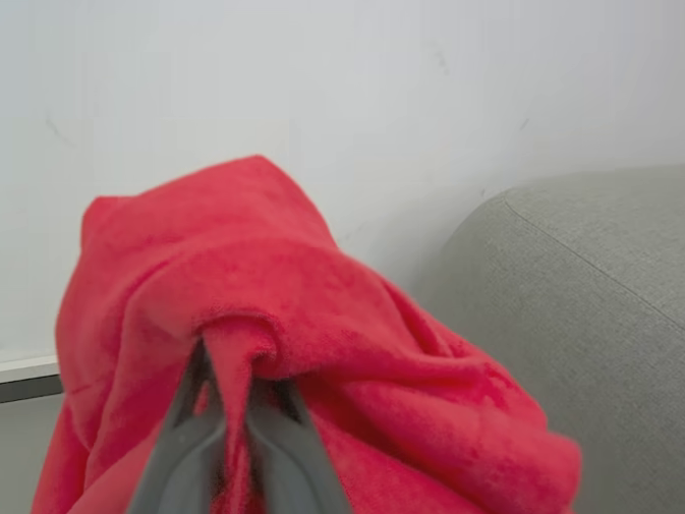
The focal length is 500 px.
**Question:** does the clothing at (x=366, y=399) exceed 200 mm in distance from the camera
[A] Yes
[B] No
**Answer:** B

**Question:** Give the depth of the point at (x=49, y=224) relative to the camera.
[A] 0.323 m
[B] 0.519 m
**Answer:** B

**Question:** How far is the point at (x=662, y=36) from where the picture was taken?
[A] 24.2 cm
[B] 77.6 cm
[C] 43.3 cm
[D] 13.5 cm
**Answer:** B

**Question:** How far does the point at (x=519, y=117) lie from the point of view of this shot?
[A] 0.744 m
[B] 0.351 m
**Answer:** A

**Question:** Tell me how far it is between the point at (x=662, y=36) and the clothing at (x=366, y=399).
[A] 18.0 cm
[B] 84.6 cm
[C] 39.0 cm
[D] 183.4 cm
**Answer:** B

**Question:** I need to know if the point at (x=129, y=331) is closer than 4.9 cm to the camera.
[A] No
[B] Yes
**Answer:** A

